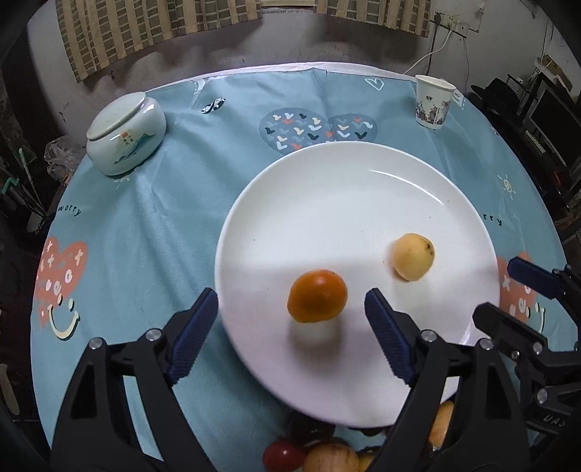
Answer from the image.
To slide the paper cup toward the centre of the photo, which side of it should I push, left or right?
Right.
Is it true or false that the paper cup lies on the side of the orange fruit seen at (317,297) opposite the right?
False.
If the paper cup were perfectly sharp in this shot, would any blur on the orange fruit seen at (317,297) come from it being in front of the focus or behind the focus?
In front of the focus.
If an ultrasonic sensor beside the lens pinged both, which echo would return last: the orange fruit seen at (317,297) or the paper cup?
The paper cup.
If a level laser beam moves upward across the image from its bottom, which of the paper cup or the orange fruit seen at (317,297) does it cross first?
The orange fruit.
